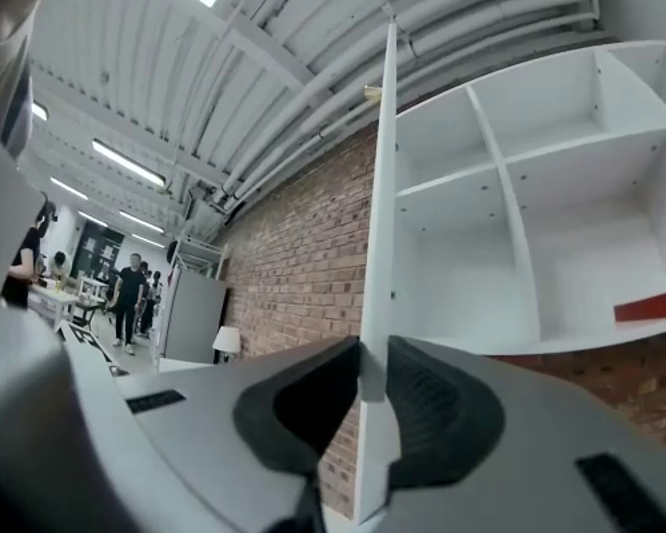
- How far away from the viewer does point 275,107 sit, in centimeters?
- 145 centimeters.
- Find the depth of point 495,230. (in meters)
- 0.43 meters.
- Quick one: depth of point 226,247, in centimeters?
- 263 centimeters.
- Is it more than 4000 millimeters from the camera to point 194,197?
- No.
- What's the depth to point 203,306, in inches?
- 76 inches.
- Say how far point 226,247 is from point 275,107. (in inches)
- 73 inches.
